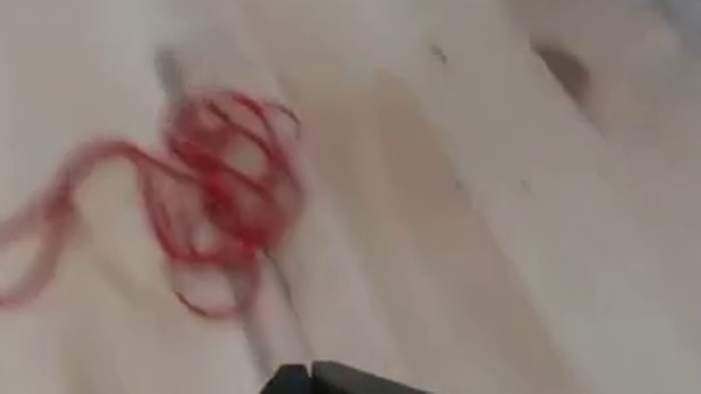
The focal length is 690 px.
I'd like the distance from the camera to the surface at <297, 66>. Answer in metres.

The camera is separated from the surface at <297, 66> by 0.273 meters.

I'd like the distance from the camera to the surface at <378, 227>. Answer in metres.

The camera is separated from the surface at <378, 227> by 0.235 meters.

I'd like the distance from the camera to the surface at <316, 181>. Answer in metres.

The camera is separated from the surface at <316, 181> by 0.247 meters.

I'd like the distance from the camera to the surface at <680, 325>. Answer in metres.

The camera is separated from the surface at <680, 325> by 0.208 meters.

